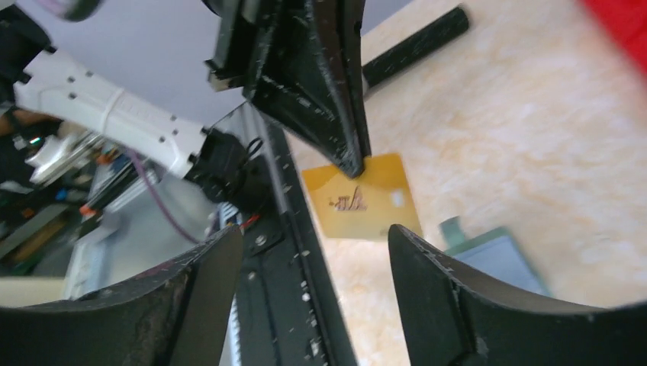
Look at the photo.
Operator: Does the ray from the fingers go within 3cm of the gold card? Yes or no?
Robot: No
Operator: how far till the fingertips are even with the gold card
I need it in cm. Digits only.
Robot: 4
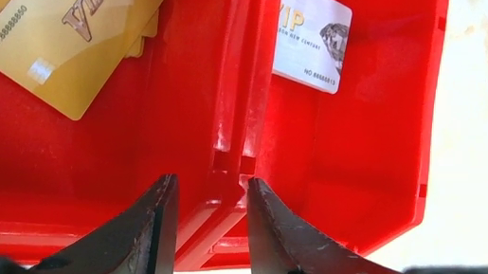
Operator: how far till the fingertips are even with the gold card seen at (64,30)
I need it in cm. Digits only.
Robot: 8
